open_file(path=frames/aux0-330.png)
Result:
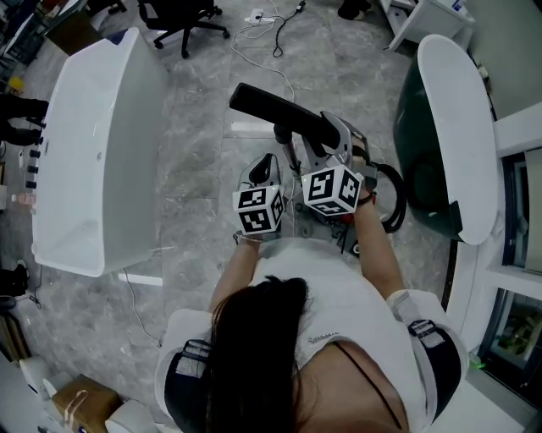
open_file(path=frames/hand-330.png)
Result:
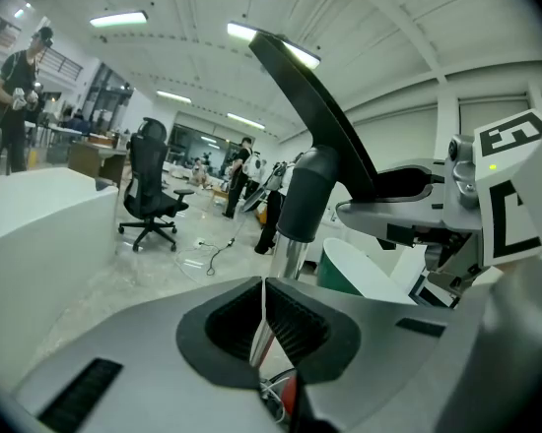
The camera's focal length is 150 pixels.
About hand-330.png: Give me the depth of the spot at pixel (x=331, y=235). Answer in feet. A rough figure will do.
6 feet
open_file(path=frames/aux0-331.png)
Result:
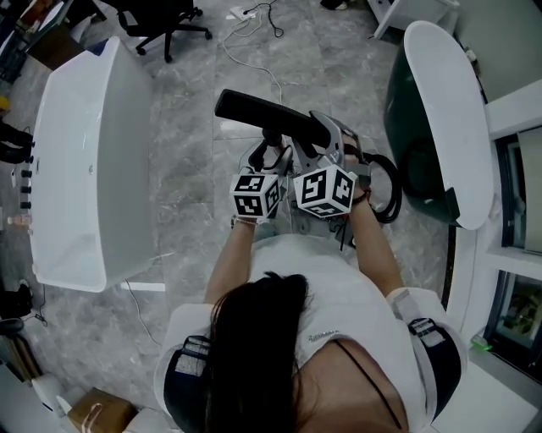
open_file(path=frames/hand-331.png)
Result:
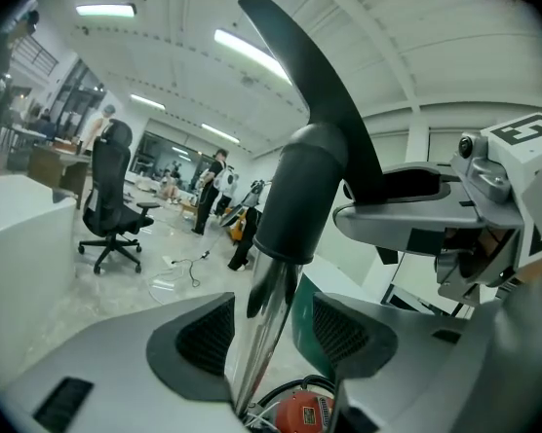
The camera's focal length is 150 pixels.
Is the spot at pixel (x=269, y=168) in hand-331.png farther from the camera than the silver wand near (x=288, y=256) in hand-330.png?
Yes
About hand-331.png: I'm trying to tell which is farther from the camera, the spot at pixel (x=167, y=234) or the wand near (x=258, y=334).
The spot at pixel (x=167, y=234)
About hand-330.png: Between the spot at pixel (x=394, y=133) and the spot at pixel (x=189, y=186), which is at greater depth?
The spot at pixel (x=189, y=186)
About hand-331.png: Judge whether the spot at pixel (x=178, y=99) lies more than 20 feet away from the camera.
No
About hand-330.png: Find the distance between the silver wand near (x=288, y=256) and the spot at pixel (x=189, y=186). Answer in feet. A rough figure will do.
16 feet
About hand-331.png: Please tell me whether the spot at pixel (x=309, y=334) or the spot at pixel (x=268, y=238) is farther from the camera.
The spot at pixel (x=309, y=334)
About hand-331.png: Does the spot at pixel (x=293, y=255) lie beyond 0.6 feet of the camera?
No
